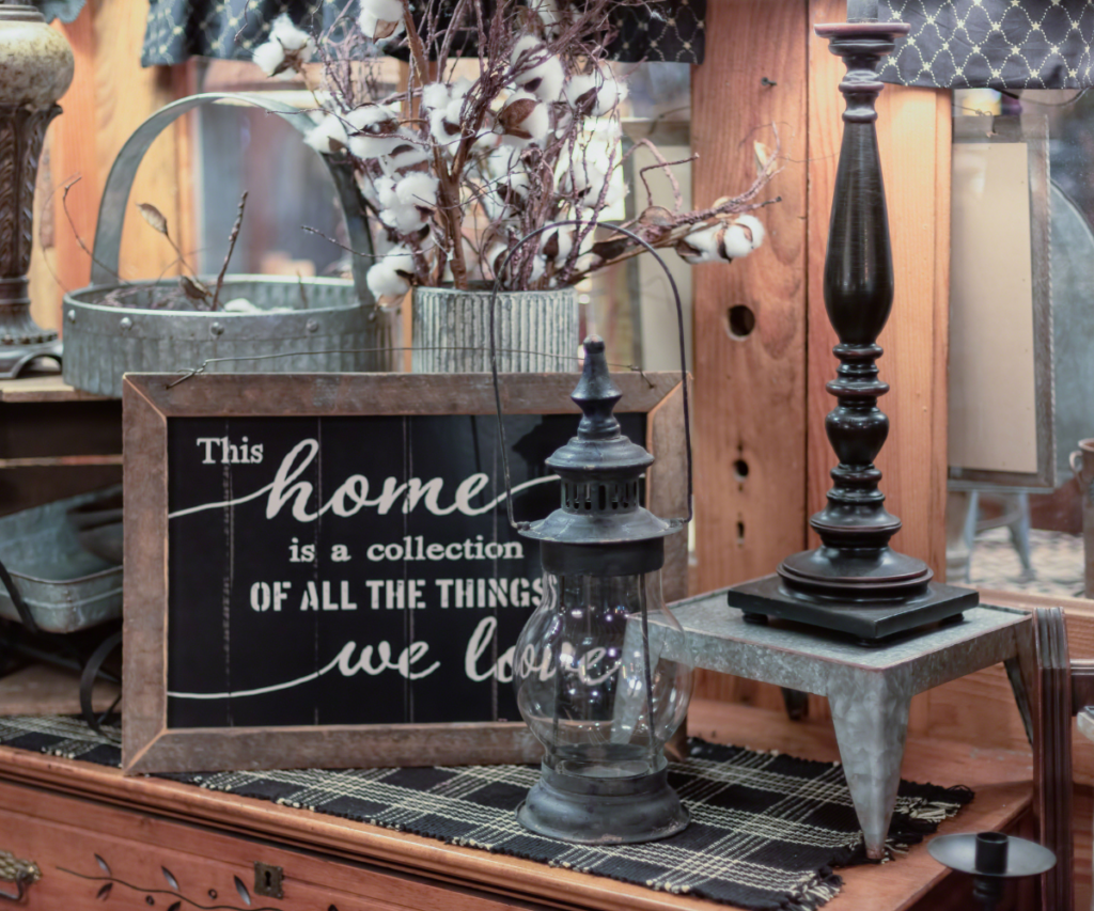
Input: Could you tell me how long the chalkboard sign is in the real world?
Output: 1.5 feet.
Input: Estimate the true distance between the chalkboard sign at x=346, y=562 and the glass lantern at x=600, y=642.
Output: 0.8 feet.
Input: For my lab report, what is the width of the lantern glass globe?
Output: 0.4 feet.
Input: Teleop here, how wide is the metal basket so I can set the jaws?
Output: 0.9 feet.
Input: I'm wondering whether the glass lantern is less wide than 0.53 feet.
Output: Yes.
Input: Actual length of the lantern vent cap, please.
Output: 0.5 feet.
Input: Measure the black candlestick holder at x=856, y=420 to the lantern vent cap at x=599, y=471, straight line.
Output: 0.6 feet.
